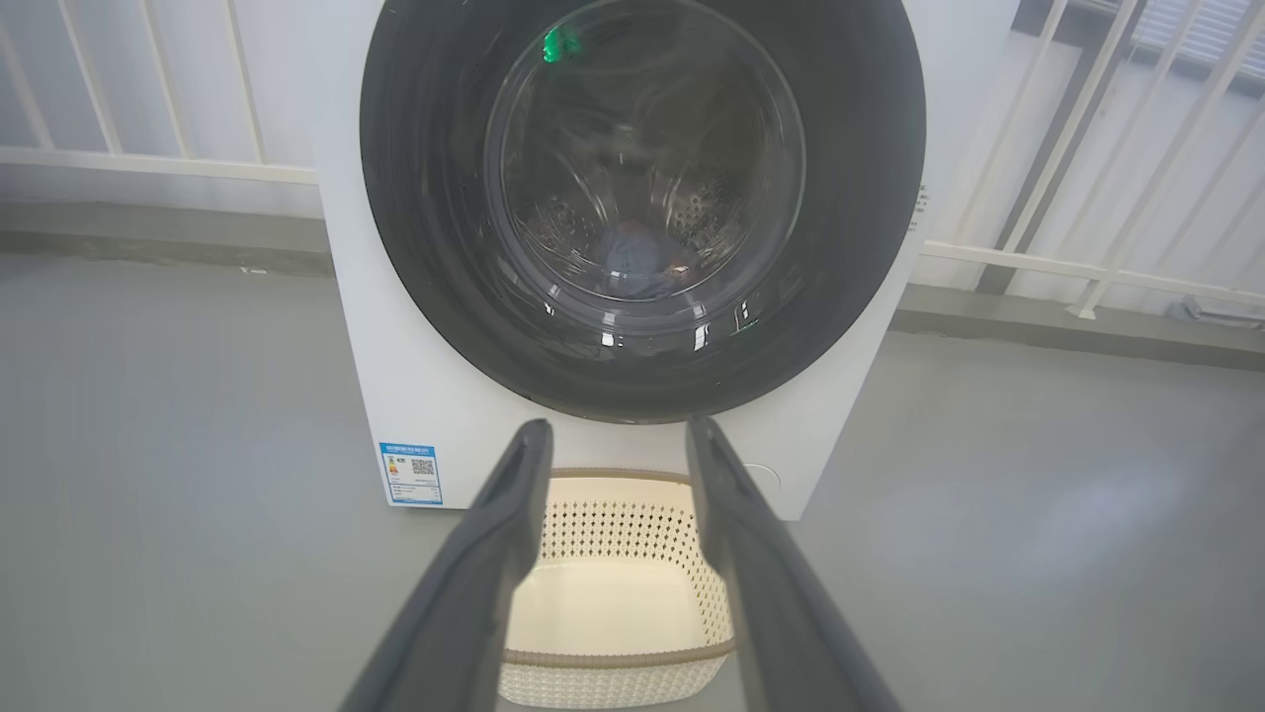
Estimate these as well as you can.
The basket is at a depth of five hundred thirty-seven millimetres.
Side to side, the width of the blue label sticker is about sixty-six millimetres.
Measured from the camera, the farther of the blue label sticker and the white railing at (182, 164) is the white railing.
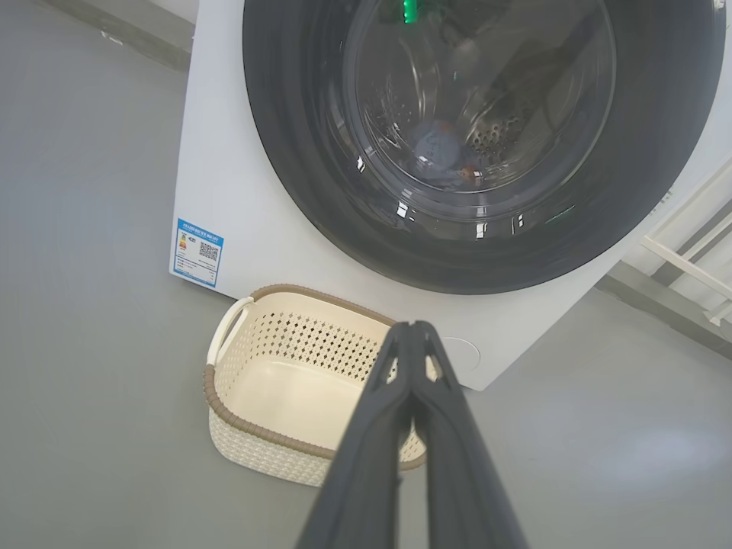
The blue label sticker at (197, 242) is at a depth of five hundred twenty-six millimetres.
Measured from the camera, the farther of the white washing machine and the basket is the basket.
